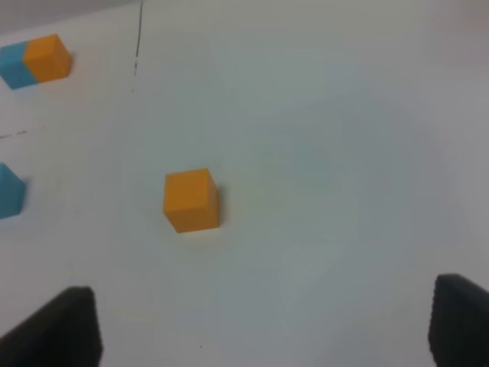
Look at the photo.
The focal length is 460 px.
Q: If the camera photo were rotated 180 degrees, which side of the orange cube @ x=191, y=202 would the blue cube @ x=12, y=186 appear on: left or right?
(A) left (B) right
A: (B)
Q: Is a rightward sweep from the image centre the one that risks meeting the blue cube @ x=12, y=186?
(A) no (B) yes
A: (A)
